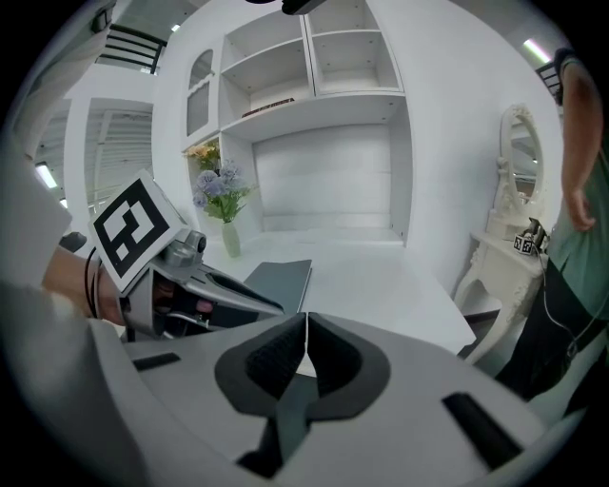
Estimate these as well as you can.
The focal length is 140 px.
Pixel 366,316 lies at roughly 8.9 inches from the camera.
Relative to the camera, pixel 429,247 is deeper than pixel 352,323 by 18.8 inches.
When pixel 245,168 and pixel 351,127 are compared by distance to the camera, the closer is pixel 351,127.
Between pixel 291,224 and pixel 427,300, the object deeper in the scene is pixel 291,224.
